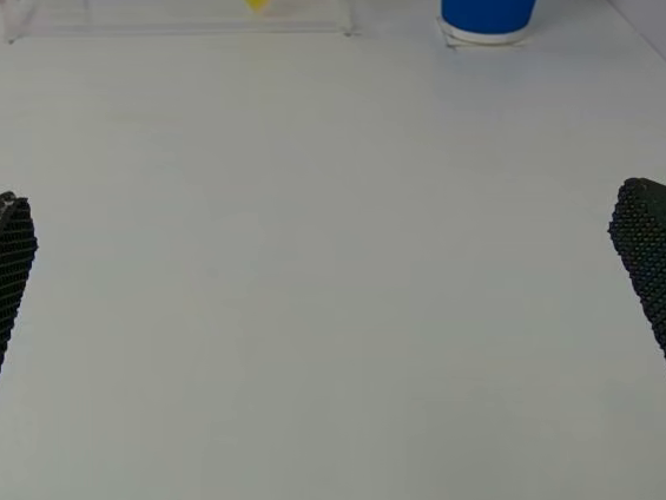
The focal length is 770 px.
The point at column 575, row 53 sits 51 cm from the camera.
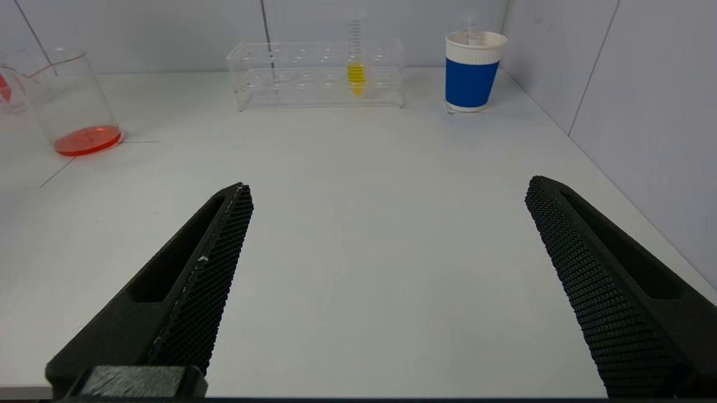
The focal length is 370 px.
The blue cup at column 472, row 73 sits 46 cm from the camera.
